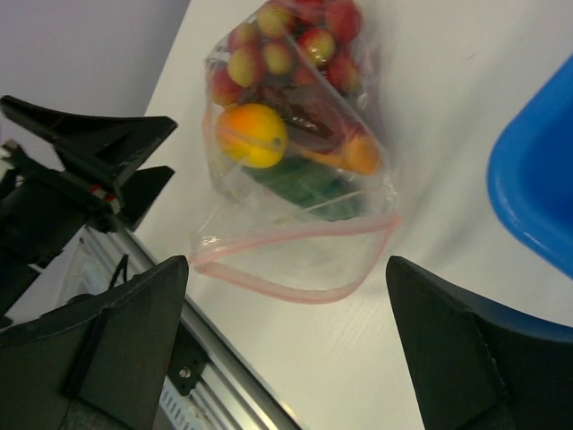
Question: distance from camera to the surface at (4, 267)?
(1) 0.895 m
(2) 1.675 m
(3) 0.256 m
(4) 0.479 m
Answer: 3

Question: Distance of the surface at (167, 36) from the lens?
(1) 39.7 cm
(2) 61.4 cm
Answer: 2

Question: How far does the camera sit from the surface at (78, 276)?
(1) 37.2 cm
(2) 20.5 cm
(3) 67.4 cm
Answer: 3

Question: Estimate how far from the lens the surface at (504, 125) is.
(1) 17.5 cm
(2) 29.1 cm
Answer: 2

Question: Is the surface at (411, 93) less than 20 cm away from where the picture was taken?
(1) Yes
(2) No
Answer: 2

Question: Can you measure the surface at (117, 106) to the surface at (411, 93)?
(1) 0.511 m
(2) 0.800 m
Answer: 1

